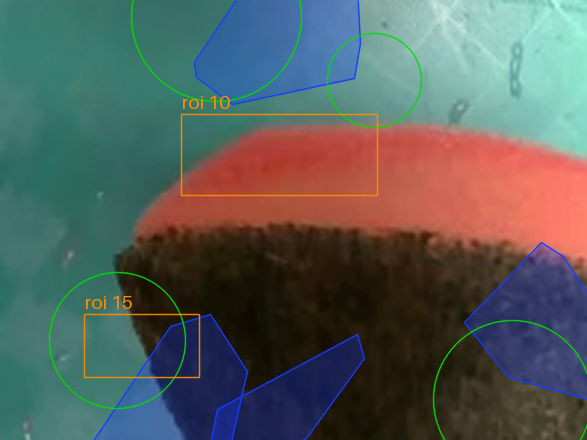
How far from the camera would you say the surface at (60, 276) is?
approximately 16.2 cm

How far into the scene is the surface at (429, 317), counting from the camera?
approximately 6.8 cm

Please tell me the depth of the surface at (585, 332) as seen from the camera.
approximately 6.7 cm

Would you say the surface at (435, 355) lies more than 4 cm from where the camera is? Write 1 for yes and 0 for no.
1

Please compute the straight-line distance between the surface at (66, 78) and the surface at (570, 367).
approximately 10.8 cm

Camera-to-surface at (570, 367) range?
approximately 6.7 cm

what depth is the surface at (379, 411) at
approximately 7.1 cm

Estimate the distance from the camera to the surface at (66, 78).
approximately 15.5 cm

